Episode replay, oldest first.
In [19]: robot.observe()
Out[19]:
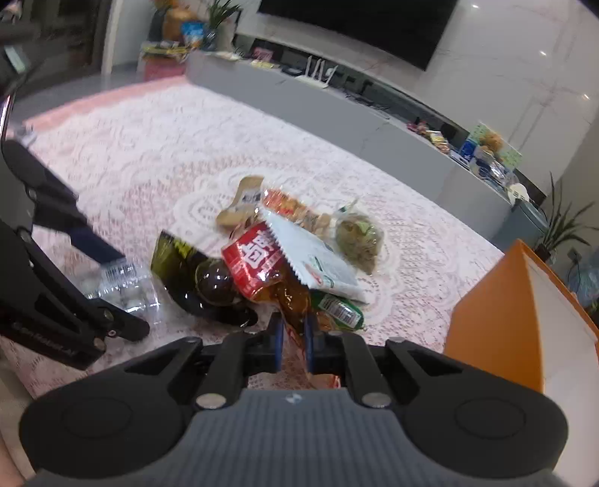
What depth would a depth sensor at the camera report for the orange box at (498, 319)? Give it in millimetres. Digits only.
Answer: 184
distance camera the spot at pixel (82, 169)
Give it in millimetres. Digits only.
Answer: 266
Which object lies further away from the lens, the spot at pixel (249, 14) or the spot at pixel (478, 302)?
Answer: spot at pixel (249, 14)
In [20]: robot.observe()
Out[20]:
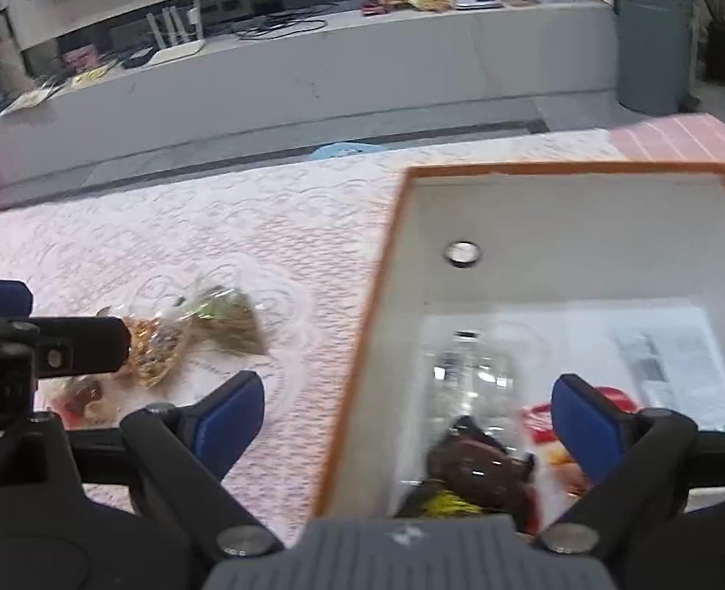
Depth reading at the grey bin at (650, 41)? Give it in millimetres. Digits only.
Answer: 1303
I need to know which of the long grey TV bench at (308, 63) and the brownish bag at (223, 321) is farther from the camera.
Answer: long grey TV bench
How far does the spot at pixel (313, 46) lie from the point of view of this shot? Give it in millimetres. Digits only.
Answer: 1605
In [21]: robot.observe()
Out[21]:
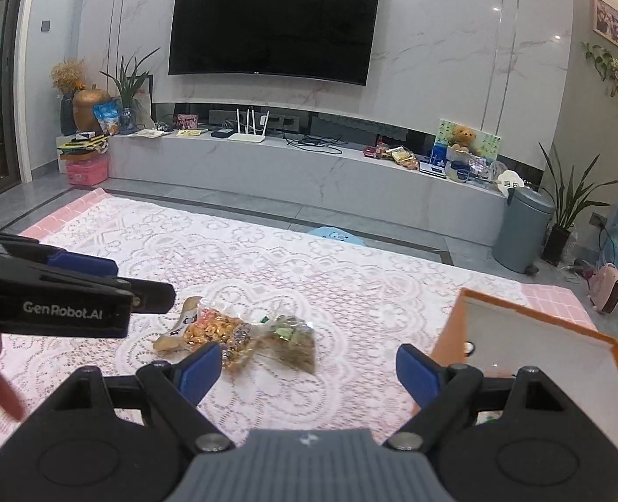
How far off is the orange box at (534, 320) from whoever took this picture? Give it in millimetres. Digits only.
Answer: 258
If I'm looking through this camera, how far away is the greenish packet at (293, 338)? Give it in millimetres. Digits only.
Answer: 307
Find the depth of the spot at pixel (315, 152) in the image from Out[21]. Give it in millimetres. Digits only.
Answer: 1647
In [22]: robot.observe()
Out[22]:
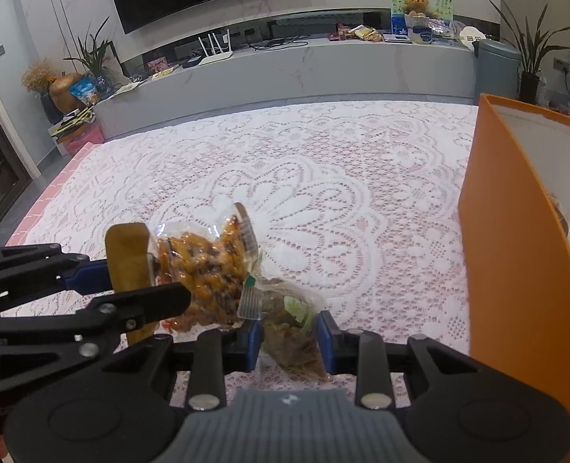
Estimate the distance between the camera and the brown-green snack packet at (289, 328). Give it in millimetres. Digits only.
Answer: 136
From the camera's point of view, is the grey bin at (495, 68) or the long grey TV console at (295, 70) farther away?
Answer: long grey TV console
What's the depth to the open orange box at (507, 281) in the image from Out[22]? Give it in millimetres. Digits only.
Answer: 124
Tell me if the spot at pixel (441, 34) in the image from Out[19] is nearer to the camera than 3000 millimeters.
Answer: Yes.
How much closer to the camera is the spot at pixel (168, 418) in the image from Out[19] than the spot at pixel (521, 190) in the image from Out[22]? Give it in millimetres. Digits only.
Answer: 68
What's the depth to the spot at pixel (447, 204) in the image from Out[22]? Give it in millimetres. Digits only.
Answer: 253
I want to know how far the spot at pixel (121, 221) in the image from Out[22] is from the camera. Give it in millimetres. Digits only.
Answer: 337
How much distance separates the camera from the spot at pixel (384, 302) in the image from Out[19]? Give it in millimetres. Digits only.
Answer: 271
